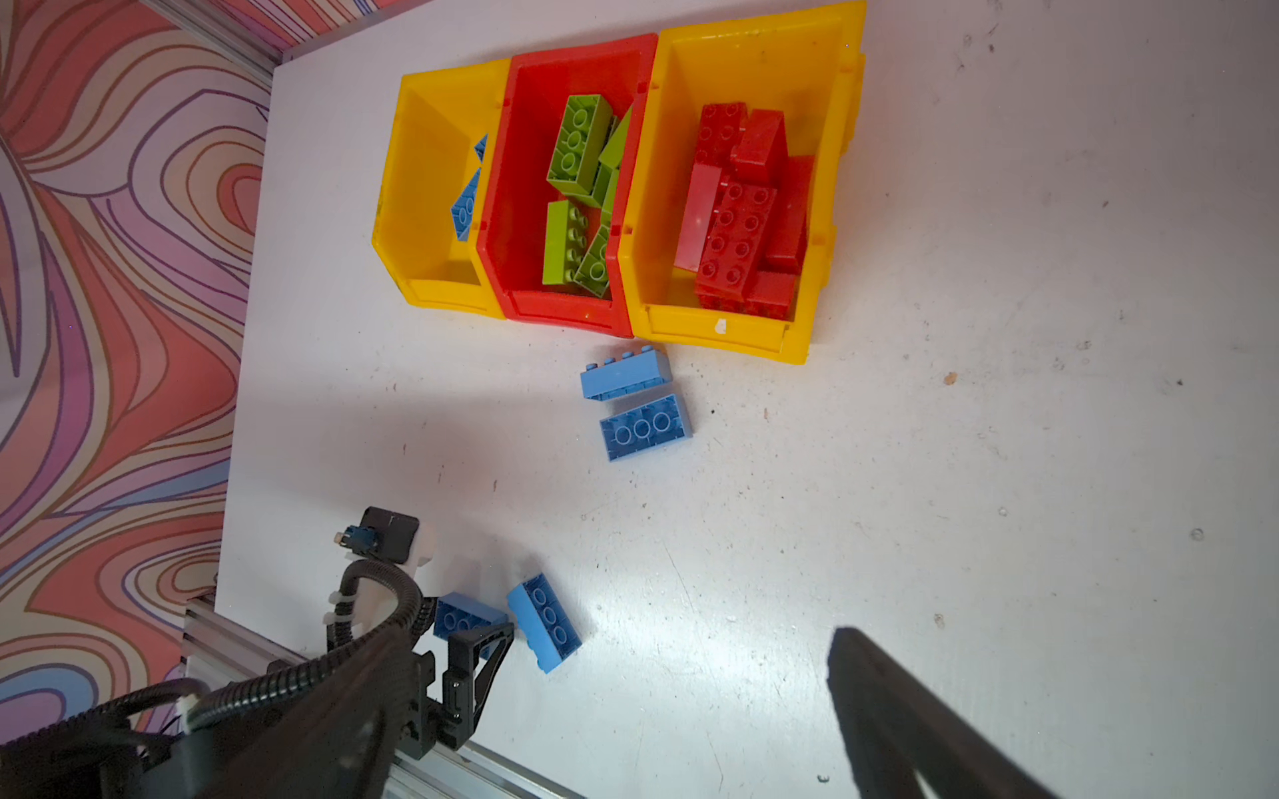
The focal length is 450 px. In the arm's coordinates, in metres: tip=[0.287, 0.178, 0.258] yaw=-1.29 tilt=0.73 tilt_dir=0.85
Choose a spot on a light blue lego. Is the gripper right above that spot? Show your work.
Light blue lego: pixel (650, 425)
Spot straight below the gripper: (761, 515)
Gap right in the image ≈ -0.075 m
Gap up in the image ≈ 0.061 m
Image right, in the arm's axes = (cos(yaw), sin(yaw)) = (cos(-1.29), sin(-1.29)) = (0.277, -0.961)
Image up, in the arm's axes = (-sin(yaw), cos(yaw)) = (0.961, 0.277)
Move = gap right × image right + gap up × image up = -0.075 × (0.277, -0.961) + 0.061 × (0.961, 0.277) = (0.038, 0.089) m
Goal = tip + move = (0.287, 0.178) + (0.038, 0.089) = (0.325, 0.267) m
Distance to move = √(0.038² + 0.089²) = 0.097 m
Lined up (within 0.02 m)? 0.097 ≥ 0.02, so no
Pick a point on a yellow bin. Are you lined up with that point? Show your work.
Yellow bin: pixel (788, 62)
Spot straight below the gripper: (761, 515)
Gap right in the image ≈ 0.036 m
Gap up in the image ≈ 0.264 m
Image right, in the arm's axes = (cos(yaw), sin(yaw)) = (cos(-1.29), sin(-1.29)) = (0.277, -0.961)
Image up, in the arm's axes = (-sin(yaw), cos(yaw)) = (0.961, 0.277)
Move = gap right × image right + gap up × image up = 0.036 × (0.277, -0.961) + 0.264 × (0.961, 0.277) = (0.264, 0.039) m
Goal = tip + move = (0.287, 0.178) + (0.264, 0.039) = (0.551, 0.217) m
Distance to move = √(0.264² + 0.039²) = 0.267 m
Lined up (within 0.02 m)? 0.267 ≥ 0.02, so no
